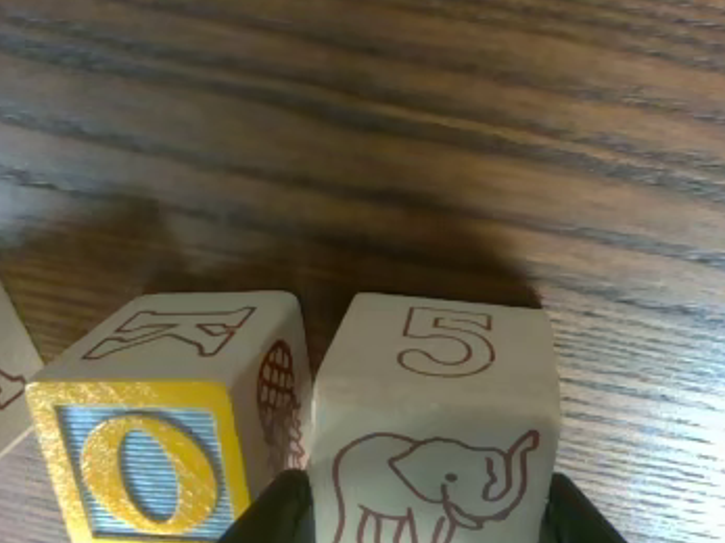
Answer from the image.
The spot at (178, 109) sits 10.9 centimetres from the camera.
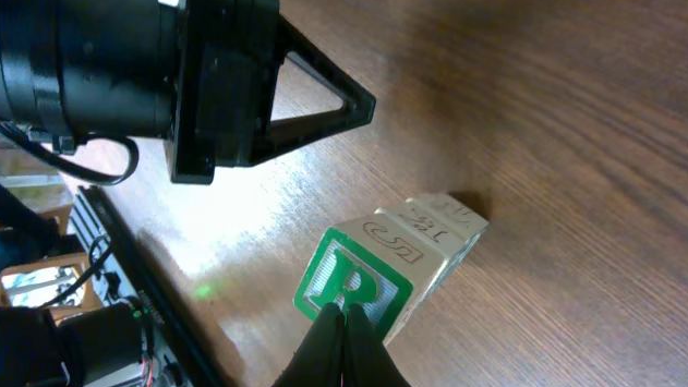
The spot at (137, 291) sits 35.9 centimetres from the camera.
